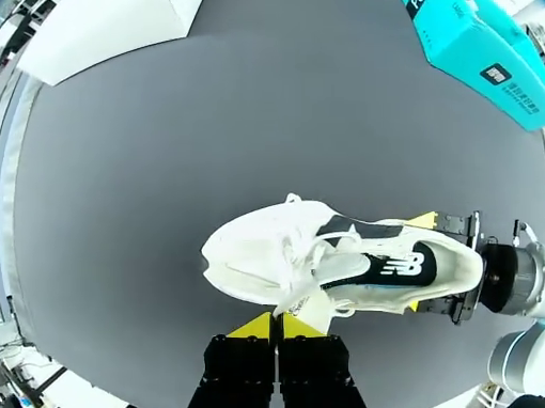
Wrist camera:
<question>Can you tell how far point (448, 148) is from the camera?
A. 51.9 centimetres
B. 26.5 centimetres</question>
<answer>B</answer>
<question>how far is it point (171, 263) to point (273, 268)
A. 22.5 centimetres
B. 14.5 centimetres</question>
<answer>B</answer>
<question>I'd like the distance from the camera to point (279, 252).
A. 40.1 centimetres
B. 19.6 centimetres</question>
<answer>B</answer>
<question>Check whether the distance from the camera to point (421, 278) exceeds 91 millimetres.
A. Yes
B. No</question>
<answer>A</answer>
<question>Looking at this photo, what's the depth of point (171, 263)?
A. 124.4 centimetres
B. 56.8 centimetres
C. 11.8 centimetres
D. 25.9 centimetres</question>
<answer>D</answer>
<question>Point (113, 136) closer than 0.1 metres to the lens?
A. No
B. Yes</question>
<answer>A</answer>
